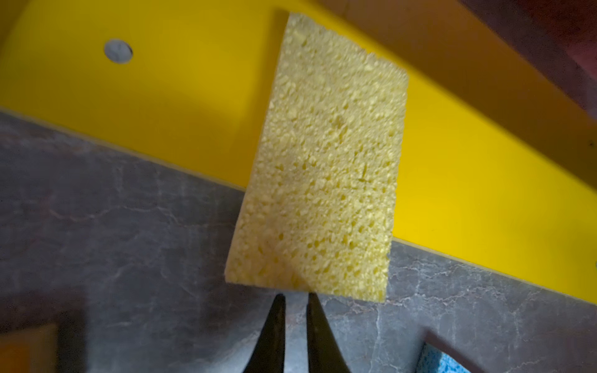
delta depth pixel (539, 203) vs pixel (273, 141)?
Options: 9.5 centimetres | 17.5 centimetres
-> 9.5 centimetres
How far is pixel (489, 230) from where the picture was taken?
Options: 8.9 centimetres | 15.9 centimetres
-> 15.9 centimetres
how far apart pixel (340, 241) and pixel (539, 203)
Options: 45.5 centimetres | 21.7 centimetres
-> 21.7 centimetres
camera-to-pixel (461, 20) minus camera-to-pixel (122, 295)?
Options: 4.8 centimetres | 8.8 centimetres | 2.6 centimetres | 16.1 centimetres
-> 8.8 centimetres
